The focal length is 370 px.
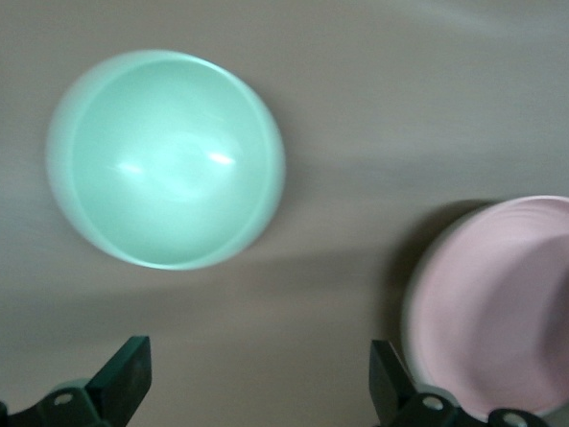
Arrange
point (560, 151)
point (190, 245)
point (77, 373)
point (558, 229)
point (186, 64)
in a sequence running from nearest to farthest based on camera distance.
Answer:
point (186, 64) → point (190, 245) → point (77, 373) → point (558, 229) → point (560, 151)

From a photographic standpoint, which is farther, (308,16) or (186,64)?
(308,16)

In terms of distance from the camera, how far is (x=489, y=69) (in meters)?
0.316

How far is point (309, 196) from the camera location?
299mm

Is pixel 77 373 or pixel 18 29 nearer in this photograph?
pixel 18 29

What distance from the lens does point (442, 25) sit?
1.008ft

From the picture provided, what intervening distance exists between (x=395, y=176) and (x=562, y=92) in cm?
17.3

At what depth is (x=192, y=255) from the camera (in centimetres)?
25.2

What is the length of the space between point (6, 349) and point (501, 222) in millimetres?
400

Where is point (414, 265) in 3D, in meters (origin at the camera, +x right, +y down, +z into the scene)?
(0.111, 0.045, 0.319)

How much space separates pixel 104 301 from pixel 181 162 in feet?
0.402

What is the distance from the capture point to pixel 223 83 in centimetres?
23.8

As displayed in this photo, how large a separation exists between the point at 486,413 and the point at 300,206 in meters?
0.241

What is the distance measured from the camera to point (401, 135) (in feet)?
1.010

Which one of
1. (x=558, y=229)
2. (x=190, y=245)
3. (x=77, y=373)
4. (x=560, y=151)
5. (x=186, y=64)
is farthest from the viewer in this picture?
(x=560, y=151)

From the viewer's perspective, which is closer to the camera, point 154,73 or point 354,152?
point 154,73

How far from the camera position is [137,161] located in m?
0.266

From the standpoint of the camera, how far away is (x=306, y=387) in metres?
0.313

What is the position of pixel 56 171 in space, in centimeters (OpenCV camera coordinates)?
(-16.6, -3.1, 26.9)

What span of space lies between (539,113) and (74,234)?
0.399 m

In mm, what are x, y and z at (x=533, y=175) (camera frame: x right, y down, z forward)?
(223, -34, 330)

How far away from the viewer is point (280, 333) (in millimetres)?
305

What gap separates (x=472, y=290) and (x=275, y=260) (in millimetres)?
171
